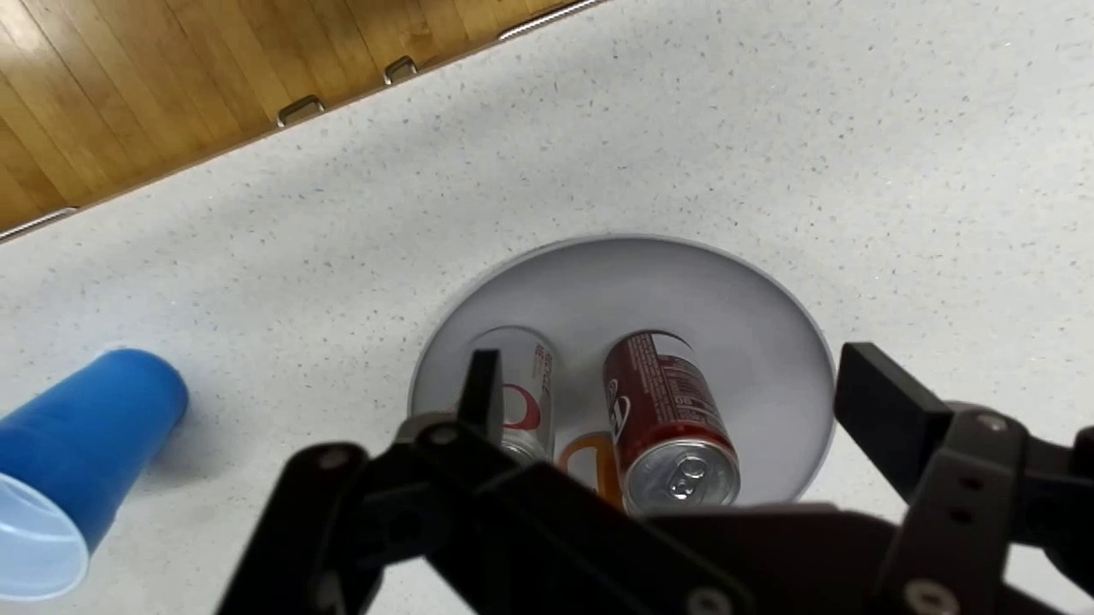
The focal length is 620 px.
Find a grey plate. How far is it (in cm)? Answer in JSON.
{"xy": [591, 289], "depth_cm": 35.8}
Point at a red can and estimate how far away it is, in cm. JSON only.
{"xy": [673, 447], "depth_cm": 28.2}
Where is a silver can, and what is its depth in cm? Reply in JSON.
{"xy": [526, 351], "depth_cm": 34.7}
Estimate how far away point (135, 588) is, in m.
0.486
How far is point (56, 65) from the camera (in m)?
1.133
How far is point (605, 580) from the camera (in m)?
0.073
